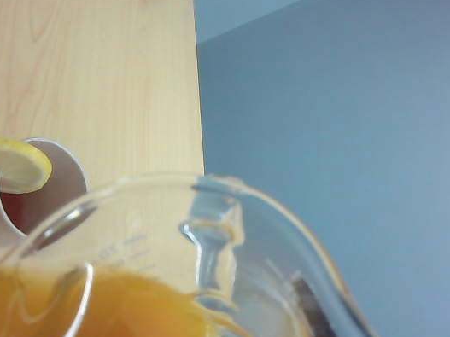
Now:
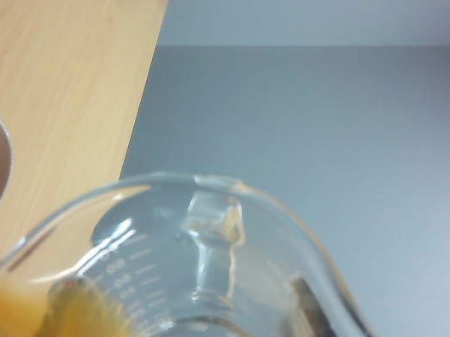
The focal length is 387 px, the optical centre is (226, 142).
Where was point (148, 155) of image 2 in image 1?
[231, 146]
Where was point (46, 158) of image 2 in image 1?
[128, 172]
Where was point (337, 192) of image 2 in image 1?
[438, 116]
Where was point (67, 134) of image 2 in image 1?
[140, 145]
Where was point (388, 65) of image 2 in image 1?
out of view
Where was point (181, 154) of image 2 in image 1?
[262, 134]
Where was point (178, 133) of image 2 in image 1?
[252, 115]
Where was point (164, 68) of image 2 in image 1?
[218, 59]
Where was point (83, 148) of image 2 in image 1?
[159, 153]
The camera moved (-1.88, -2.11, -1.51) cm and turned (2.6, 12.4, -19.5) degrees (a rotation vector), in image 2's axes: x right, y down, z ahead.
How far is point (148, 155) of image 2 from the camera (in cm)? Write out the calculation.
Same point in image 1: (231, 146)
Lens distortion: small
Without the rotation = (231, 146) rotated by (-2.6, -12.4, 19.5) degrees = (143, 151)
Shift in x = 143 − 148 = -5 px, too small to triangulate
Depth ≈ 189.5 cm
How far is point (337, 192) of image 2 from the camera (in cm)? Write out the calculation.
Same point in image 1: (438, 116)
Lens distortion: small
Without the rotation = (438, 116) rotated by (-2.6, -12.4, 19.5) degrees = (335, 188)
Shift in y = 188 − 192 = -4 px, too small to triangulate
Depth ≈ 166.5 cm
